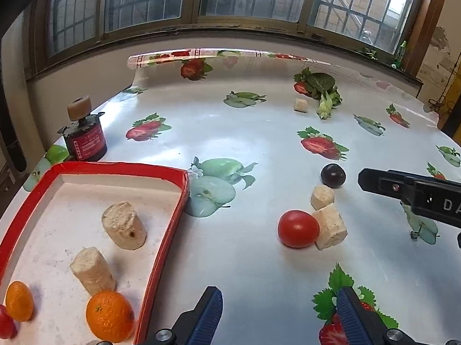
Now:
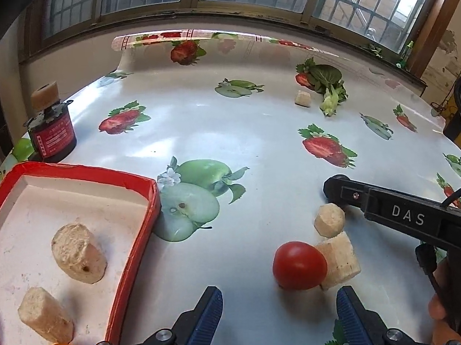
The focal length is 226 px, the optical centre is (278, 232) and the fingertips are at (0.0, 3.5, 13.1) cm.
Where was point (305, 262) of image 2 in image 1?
[302, 224]
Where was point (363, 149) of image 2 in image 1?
[355, 145]
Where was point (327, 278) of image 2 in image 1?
[320, 237]
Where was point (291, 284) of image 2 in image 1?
[291, 241]
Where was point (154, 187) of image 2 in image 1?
[186, 176]
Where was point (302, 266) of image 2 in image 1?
[300, 227]
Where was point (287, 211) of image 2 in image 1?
[289, 193]
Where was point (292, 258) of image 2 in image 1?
[291, 222]
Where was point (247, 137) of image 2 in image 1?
[254, 139]
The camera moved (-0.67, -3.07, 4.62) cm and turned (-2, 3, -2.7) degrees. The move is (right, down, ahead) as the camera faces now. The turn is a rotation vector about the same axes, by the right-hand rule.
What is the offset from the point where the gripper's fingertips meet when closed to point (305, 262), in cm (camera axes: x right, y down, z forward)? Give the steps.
In image 1: (302, 224)
Lens distortion: small
Corrected for the turn = (302, 224) rotated by (2, -3, 2.7) degrees = (291, 217)
Shift in y = 217 - 262 = -45 px
Pixels from centre = 217 - 232 = -15 px
Depth = (focal length × move down - pixels from centre × move ahead) / shift = (226 × (-3.07) - (-15) × 4.62) / (-45) = (-693.82 - (-69.3)) / (-45) = -624.52 / (-45) = 13.9 cm
Right of the camera = (x - centre x) × depth / focal length = (305 - 278) × 13.9 / 226 = 1.7 cm
Down from the camera = (y - centre y) × depth / focal length = (262 - 232) × 13.9 / 226 = 1.8 cm
Offset = (right, down, depth) - fingertips = (1.7, 1.8, 13.9) - (0.0, 3.5, 13.1) = (1.7, -1.7, 0.8) cm
Would closing now pinch that exact spot? maybe
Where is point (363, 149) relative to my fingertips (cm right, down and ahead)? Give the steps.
In image 1: (355, 145)
Lens distortion: noticeable, but triangulation still works here
Corrected for the turn = (355, 145) rotated by (2, -3, 2.7) degrees = (347, 141)
Shift in x = 347 - 363 = -16 px
Pixels from centre = 347 - 278 = 69 px
Depth = (focal length × move right - pixels from centre × move ahead) / shift = (226 × (-0.67) - 69 × 4.62) / (-16) = (-151.42 - 318.78) / (-16) = -470.2 / (-16) = 29.4 cm
Right of the camera ≈ 12.2 cm
Down from the camera ≈ -12.0 cm
Offset = (right, down, depth) - fingertips = (12.2, -12.0, 29.4) - (0.0, 3.5, 13.1) = (12.2, -15.5, 16.3) cm
Would closing now pinch that exact spot? no
